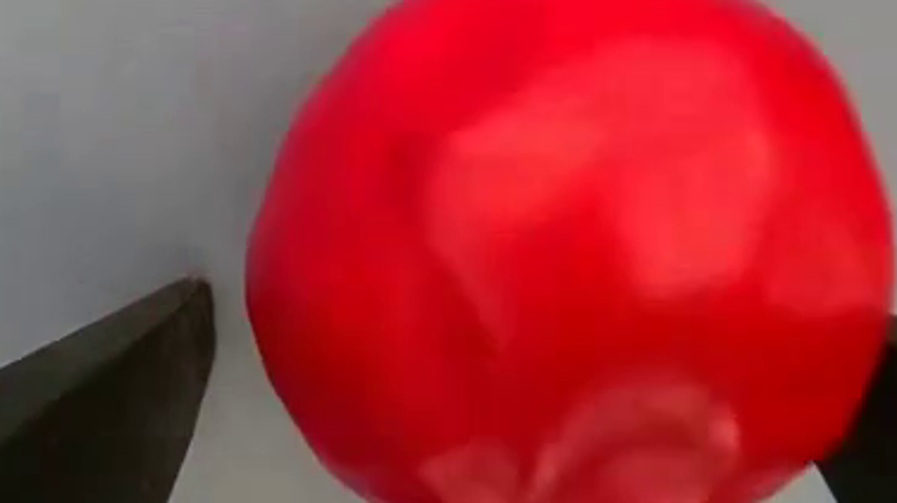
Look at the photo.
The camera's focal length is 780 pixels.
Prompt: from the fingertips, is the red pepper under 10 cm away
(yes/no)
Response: yes

